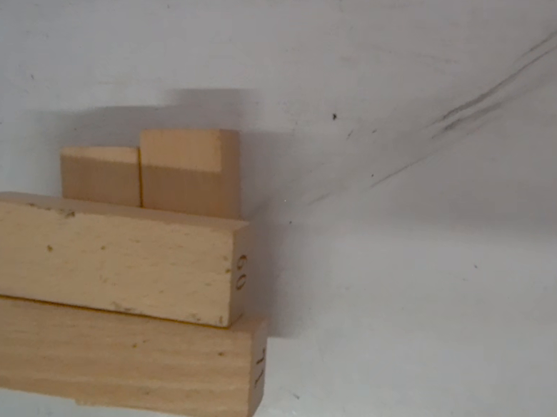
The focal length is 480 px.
Query: need distance the surface at 232,105 to the surface at 377,296
Result: around 7.2 cm
Query: how far away is the surface at 502,99 from the camera in this shot
Result: around 13.0 cm
Query: What's the distance from my viewpoint to the surface at 255,269?
Result: around 15.8 cm
Query: Tell me the distance between the camera and the surface at 538,173.
Result: around 13.0 cm
Query: What distance separates the surface at 36,219 from the camera?
Result: around 14.3 cm
